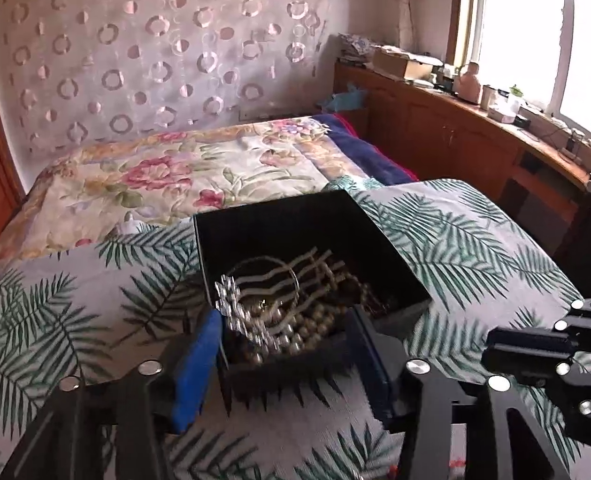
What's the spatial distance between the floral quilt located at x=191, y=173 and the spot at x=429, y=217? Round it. About 83 cm, straight-line.
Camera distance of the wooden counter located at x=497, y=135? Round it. Roughly 100 cm from the viewpoint.
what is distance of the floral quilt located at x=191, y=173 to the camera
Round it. That's 93 cm.
